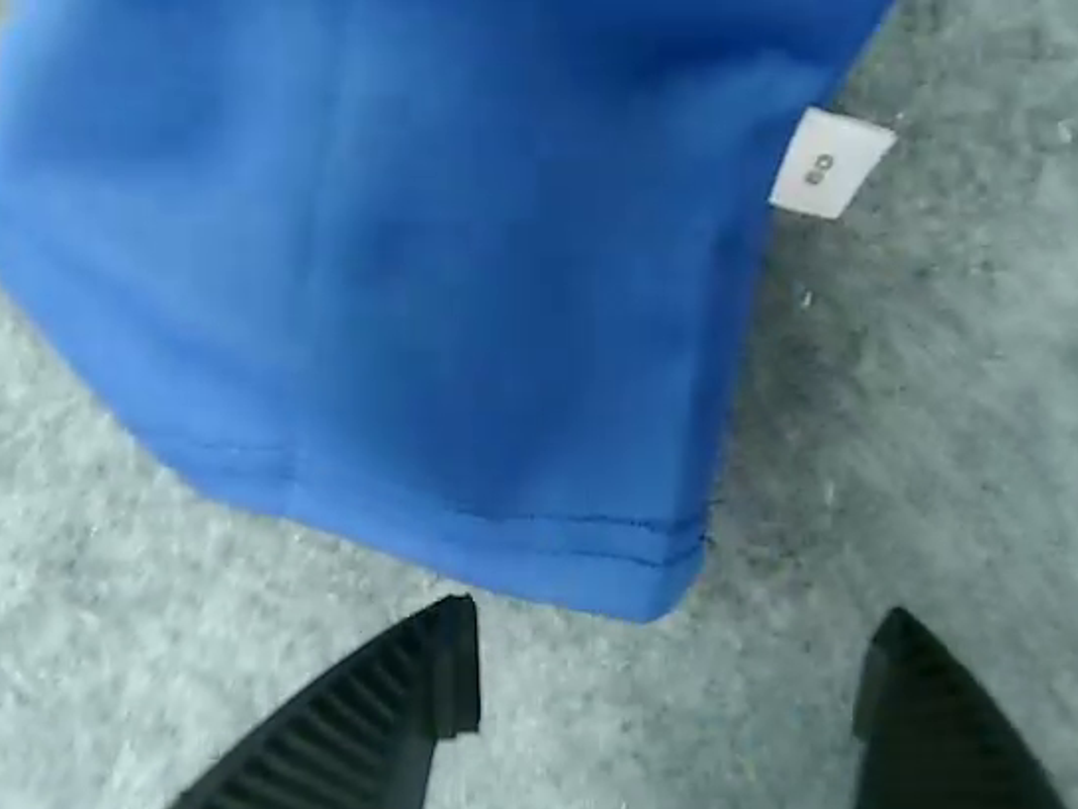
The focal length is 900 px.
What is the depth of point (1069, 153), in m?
0.128
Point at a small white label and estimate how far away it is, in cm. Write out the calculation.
Position in the image: (833, 163)
Opposite edges: (788, 150), (864, 180)
Span in the image = sqrt((864 - 788)**2 + (180 - 150)**2) = 82 px
True span ~ 1.2 cm
Depth = focal length * true span / span in the image = 900 * 1.2 / 82 = 13.2 cm
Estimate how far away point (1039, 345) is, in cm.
13.9
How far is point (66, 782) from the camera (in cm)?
18.1
